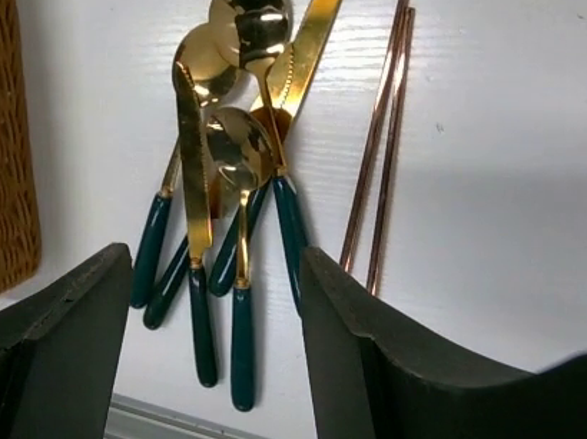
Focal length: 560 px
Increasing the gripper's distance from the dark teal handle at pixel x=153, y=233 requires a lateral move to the right.
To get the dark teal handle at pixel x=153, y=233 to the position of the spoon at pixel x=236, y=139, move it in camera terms 49 millimeters right, 51 millimeters up and 57 millimeters back.
